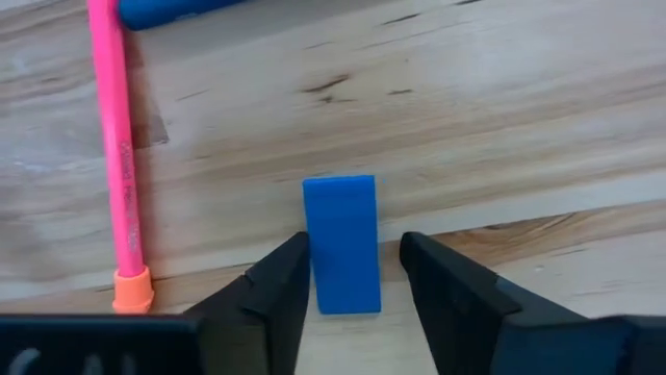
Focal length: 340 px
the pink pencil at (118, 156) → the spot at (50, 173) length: 2 centimeters
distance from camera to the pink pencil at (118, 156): 9 centimeters
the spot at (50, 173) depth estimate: 10 centimeters
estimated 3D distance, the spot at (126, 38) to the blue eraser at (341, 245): 8 centimeters
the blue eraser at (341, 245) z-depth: 10 centimeters
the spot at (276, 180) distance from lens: 9 centimeters
